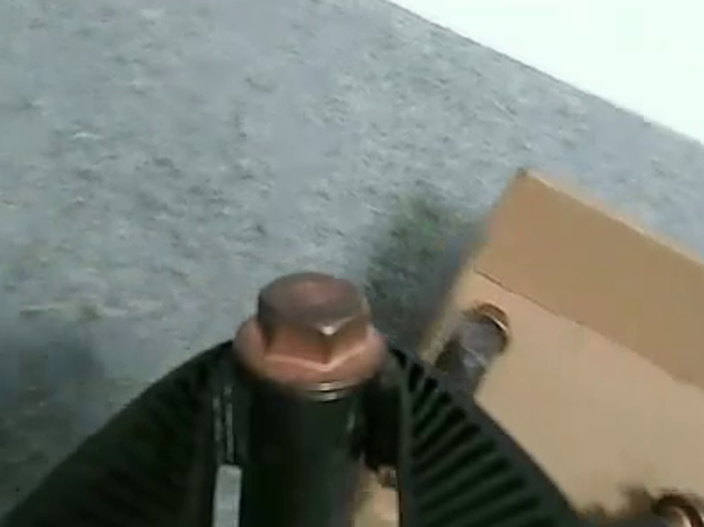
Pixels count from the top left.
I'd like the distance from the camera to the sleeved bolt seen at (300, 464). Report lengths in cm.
Roughly 11.6 cm.

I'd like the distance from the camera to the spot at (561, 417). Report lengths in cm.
Roughly 26.4 cm.

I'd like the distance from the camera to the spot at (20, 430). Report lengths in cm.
Roughly 20.5 cm.

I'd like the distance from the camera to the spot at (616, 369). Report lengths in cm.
Roughly 28.7 cm.

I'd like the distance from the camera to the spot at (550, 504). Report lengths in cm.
Roughly 9.3 cm.

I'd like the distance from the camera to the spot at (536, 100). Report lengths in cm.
Roughly 40.8 cm.

